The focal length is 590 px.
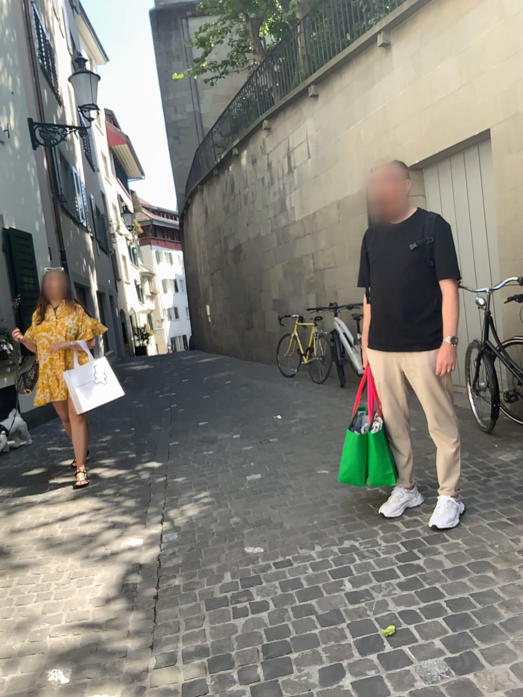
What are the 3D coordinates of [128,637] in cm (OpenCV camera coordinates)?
(-54, 118, 237)

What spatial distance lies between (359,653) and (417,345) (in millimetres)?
1476

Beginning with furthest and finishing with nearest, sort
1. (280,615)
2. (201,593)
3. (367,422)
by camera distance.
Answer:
(367,422) → (201,593) → (280,615)

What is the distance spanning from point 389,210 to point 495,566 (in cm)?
174

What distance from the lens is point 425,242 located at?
2877 millimetres

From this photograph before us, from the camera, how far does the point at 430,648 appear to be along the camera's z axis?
2.02 m

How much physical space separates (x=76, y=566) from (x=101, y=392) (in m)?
2.00

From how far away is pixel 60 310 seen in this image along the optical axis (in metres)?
4.71

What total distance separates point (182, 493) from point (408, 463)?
1680 mm

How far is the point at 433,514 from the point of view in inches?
118

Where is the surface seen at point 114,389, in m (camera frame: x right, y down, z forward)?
(-1.24, 0.36, 4.92)

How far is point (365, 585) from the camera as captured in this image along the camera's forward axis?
2.48 metres

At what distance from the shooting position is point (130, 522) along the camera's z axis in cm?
363

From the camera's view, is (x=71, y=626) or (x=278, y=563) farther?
(x=278, y=563)

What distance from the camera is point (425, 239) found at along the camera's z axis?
9.45ft

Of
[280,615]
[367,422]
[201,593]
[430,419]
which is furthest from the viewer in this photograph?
[367,422]

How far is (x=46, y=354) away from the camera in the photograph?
4645 millimetres

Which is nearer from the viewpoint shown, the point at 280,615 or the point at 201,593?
the point at 280,615

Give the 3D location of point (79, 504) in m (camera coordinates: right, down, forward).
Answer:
(-1.27, 1.09, 4.04)

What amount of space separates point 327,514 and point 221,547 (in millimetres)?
640

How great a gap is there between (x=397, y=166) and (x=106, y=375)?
3.04m

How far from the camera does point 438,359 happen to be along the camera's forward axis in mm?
2938
